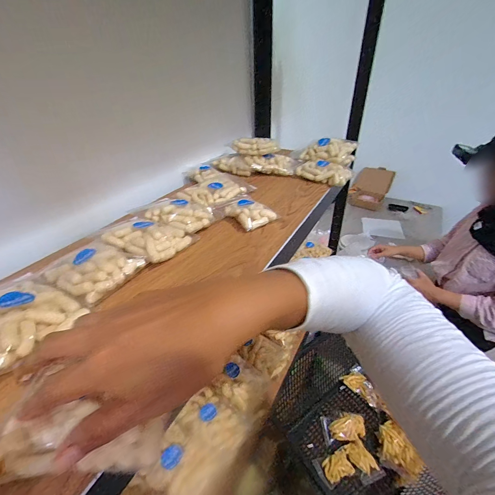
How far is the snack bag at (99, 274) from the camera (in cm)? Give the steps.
Edge pixels: (40, 277), (146, 262)
Real size ≈ 13.4 cm
Size in the image = √((146 − 40)² + (277 − 262)²) = 107 px
Focal length ≈ 270 px
Depth = focal length × real size ÷ size in the image = 270 × 13.4 ÷ 107 = 33.8 cm
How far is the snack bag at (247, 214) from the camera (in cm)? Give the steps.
Edge pixels: (223, 209), (278, 217)
Real size ≈ 9.8 cm
Size in the image = √((278 − 223)² + (217 − 209)²) = 56 px
Depth = focal length × real size ÷ size in the image = 270 × 9.8 ÷ 56 = 47.2 cm
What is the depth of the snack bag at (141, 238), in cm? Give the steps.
Edge pixels: (103, 230), (184, 249)
Real size ≈ 12.2 cm
Size in the image = √((184 − 103)² + (249 − 230)²) = 83 px
Depth = focal length × real size ÷ size in the image = 270 × 12.2 ÷ 83 = 39.7 cm
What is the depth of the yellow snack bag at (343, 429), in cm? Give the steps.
Edge pixels: (325, 428), (365, 428)
Real size ≈ 13.4 cm
Size in the image = 365 − 325 = 40 px
Depth = focal length × real size ÷ size in the image = 270 × 13.4 ÷ 40 = 90.5 cm
